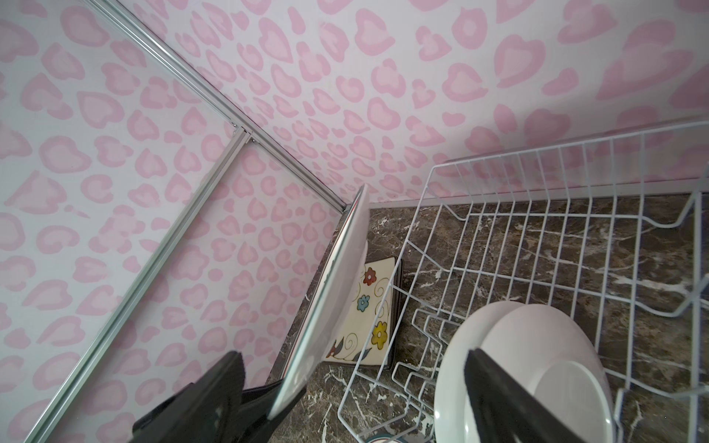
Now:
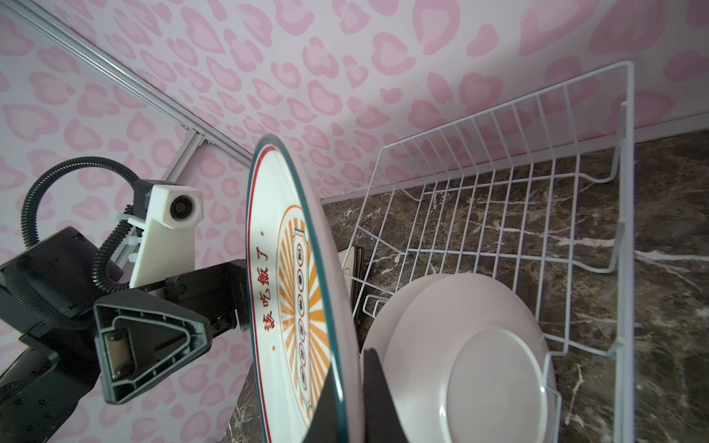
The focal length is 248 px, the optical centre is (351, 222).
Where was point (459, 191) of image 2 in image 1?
[510, 217]
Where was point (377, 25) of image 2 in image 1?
[456, 56]
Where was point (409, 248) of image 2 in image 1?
[454, 266]
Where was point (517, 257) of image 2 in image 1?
[575, 290]
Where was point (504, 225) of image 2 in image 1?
[559, 256]
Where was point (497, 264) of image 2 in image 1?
[552, 294]
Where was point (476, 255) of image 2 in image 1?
[529, 282]
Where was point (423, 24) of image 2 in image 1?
[504, 61]
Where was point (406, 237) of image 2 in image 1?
[447, 254]
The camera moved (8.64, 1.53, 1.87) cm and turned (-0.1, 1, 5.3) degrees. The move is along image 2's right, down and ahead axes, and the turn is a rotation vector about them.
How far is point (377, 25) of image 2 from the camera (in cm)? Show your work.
Same point in image 1: (456, 56)
Lens distortion: small, but non-square pixels can throw off triangulation
Depth by eye ≈ 32.9 cm
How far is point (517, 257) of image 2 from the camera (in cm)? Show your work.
Same point in image 1: (575, 290)
Lens distortion: small
With the camera's turn undone = (575, 290) rotated by (0.1, -1, -5.3) degrees = (572, 268)
Parallax in x = 572 - 517 = 55 px
Pixels from centre = 572 - 351 = 221 px
Depth = (focal length * move right - pixels from centre * move ahead) / parallax = (248 * 8.64 - 221 * 1.87) / 55 = (2142.72 - 413.27) / 55 = 1729.45 / 55 = 31.4 cm
